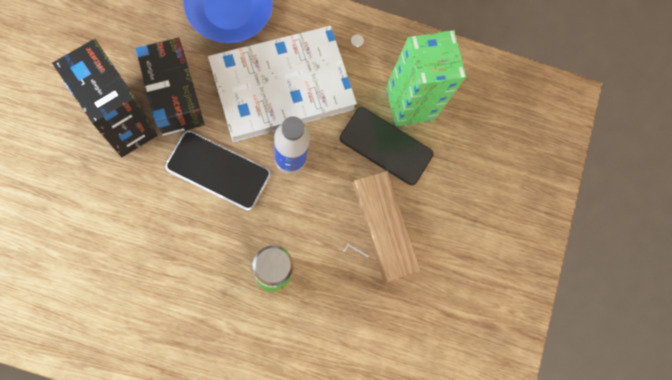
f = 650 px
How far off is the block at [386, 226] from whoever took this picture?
38 inches

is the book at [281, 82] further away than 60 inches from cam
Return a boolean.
False

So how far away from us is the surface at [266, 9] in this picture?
41 inches

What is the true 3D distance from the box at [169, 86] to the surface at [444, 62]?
15 inches

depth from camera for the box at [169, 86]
37 inches

